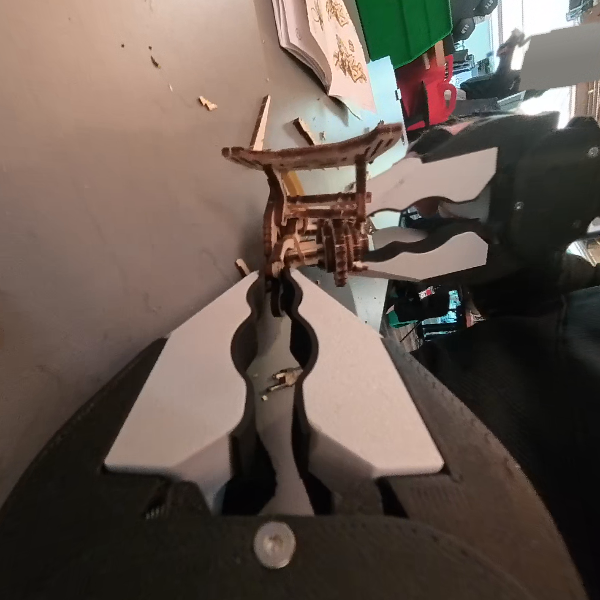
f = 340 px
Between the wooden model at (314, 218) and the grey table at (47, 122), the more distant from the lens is the wooden model.
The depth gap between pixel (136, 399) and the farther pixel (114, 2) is 0.037 m.
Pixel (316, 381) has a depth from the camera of 0.081 m.
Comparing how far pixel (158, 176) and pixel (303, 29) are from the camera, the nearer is pixel (158, 176).
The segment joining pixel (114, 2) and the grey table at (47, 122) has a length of 0.057 m.
